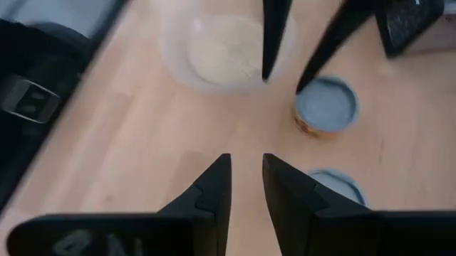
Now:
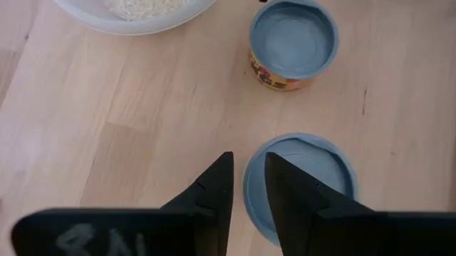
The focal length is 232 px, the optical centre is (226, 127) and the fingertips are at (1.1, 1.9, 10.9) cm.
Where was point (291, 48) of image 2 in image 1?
[324, 109]
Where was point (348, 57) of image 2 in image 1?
[369, 118]
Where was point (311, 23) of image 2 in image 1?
[339, 93]
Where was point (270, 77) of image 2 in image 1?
[307, 127]
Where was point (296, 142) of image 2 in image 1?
[325, 174]
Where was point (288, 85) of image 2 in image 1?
[320, 135]
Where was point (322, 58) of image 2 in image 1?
[347, 118]
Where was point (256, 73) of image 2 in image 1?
[297, 125]
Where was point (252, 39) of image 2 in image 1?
[295, 101]
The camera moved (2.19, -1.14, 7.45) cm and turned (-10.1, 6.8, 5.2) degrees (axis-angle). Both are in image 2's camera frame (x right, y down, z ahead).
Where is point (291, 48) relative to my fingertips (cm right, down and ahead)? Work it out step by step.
In image 1: (324, 109)
Lens distortion: small
With the camera's turn undone = (324, 109) rotated by (10.1, -6.8, -5.2) degrees = (292, 61)
Shift in y = 61 − 48 = 13 px
Pixels from centre = 61 − 127 = -66 px
Depth = (focal length × move down − pixels from centre × move ahead) ÷ shift = (232 × (-1.14) − (-66) × 7.45) ÷ 13 = (-264.48 − (-491.7)) ÷ 13 = 227.22 ÷ 13 = 17.5 cm
Right of the camera = (x − centre x) × depth ÷ focal length = (291 − 226) × 17.5 ÷ 232 = 4.9 cm
Down from the camera = (y − centre y) × depth ÷ focal length = (48 − 127) × 17.5 ÷ 232 = -6.0 cm
Offset = (right, down, depth) − fingertips = (4.9, -6.0, 17.5) − (1.1, 1.9, 10.9) = (3.8, -7.9, 6.6) cm
Would the fingertips close on that exact spot? no
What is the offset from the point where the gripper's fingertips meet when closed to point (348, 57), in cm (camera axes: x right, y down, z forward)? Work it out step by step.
In image 1: (369, 118)
Lens distortion: small
With the camera's turn undone = (369, 118) rotated by (10.1, -6.8, -5.2) degrees = (333, 67)
Shift in x = 333 − 348 = -15 px
Pixels from centre = 333 − 226 = 107 px
Depth = (focal length × move right − pixels from centre × move ahead) ÷ shift = (232 × 2.19 − 107 × 7.45) ÷ (-15) = (508.08 − 797.15) ÷ (-15) = -289.07 ÷ (-15) = 19.3 cm
Right of the camera ≈ 10.3 cm
Down from the camera ≈ -5.9 cm
Offset = (right, down, depth) − fingertips = (10.3, -5.9, 19.3) − (1.1, 1.9, 10.9) = (9.2, -7.8, 8.4) cm
Would the fingertips close on that exact spot? no
